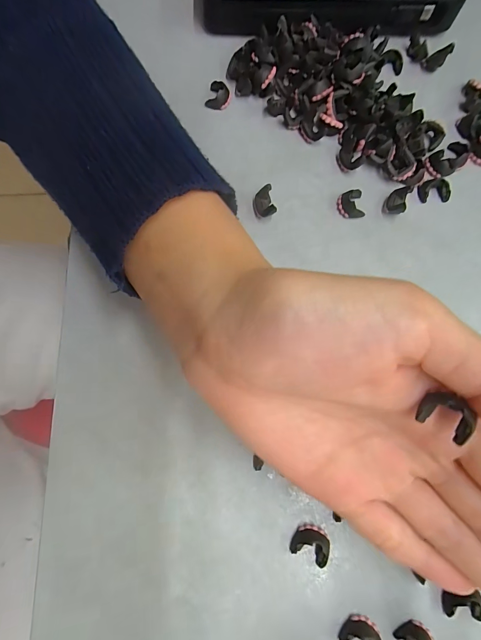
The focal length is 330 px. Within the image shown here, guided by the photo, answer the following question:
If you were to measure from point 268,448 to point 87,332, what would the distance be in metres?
0.105

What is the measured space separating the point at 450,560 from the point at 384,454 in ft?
0.142

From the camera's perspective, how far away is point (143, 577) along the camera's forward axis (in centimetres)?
14.1

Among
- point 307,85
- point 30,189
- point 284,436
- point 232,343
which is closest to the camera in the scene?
point 232,343

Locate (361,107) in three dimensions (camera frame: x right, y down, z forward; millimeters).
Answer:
(66, -116, 182)

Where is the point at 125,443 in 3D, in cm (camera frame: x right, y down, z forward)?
(-5.3, 5.7, 15.3)

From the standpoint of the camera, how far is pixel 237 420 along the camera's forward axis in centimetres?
12.1

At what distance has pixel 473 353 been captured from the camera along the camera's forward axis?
0.092 meters

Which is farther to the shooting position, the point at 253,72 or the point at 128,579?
the point at 253,72

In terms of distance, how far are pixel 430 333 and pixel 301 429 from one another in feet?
0.181

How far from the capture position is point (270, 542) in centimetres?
14.7

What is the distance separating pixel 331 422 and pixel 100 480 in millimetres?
105

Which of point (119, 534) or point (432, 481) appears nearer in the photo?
point (432, 481)

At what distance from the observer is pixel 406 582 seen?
0.471ft

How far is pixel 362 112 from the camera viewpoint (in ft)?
0.603

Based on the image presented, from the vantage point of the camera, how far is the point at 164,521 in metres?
0.146

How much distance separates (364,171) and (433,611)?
212mm

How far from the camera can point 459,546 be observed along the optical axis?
118 mm

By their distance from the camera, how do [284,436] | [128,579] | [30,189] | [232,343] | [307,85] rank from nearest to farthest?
[232,343], [284,436], [128,579], [307,85], [30,189]

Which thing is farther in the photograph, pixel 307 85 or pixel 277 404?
pixel 307 85

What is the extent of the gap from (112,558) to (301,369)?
12.1 cm

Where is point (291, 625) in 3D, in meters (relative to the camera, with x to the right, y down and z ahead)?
(0.021, 0.127, 0.139)

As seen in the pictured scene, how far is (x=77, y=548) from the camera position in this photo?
0.141 meters
